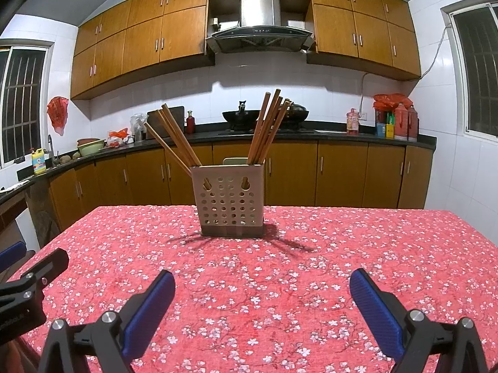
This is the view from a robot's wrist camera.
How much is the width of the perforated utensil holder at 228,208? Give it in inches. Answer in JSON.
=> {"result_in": 5.1}
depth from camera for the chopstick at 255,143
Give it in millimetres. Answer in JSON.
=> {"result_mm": 324}
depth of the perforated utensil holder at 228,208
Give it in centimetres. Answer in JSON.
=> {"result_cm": 39.1}
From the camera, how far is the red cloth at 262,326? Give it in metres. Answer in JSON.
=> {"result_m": 0.222}
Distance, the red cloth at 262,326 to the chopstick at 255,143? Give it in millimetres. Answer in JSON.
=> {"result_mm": 264}
